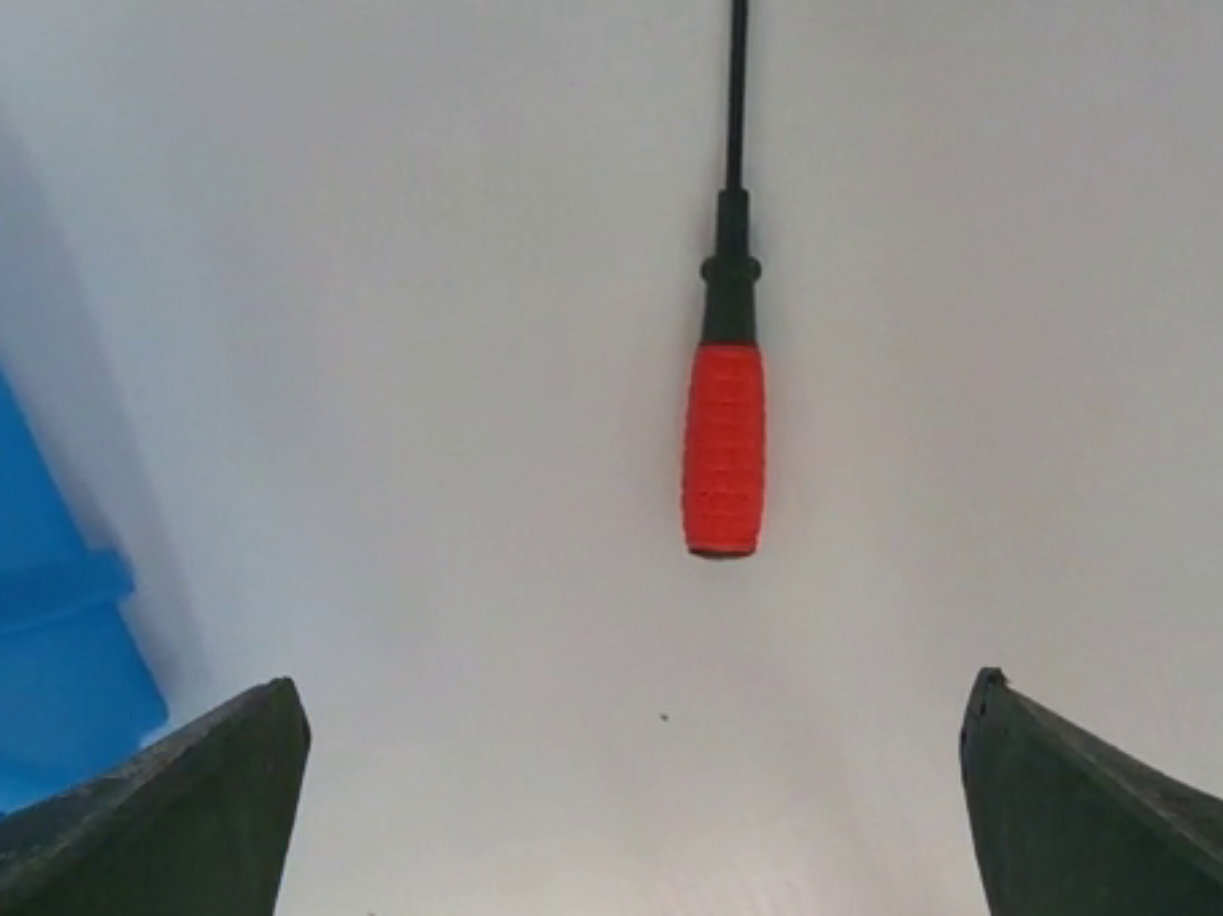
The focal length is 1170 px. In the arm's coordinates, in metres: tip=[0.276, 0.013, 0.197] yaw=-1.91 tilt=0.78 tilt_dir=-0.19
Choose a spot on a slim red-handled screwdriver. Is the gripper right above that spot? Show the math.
Slim red-handled screwdriver: at (727, 447)
Spot straight below the gripper: (724, 564)
Error right in the picture ≈ 0.001 m
Error up in the picture ≈ 0.032 m
Picture right, in the arm's axes = (cos(yaw), sin(yaw)) = (cos(-1.91), sin(-1.91)) = (-0.333, -0.943)
Picture up, in the arm's axes = (-sin(yaw), cos(yaw)) = (0.943, -0.333)
Move = error right × picture right + error up × picture up = 0.001 × (-0.333, -0.943) + 0.032 × (0.943, -0.333) = (0.030, -0.012) m
Target = tip + move = (0.276, 0.013) + (0.030, -0.012) = (0.306, 0.001) m
Length of the move = √(0.030² + (-0.012)²) = 0.032 m
Lined up (within 0.02 m)? 0.032 ≥ 0.02, so no
